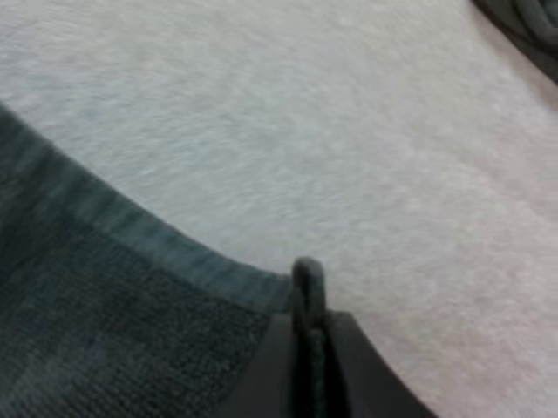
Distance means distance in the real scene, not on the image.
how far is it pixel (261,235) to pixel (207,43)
128 millimetres.
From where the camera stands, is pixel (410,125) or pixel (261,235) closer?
Pixel (261,235).
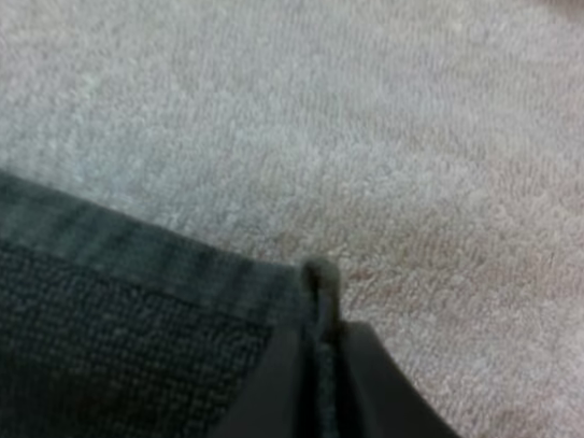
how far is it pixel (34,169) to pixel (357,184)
91 millimetres.
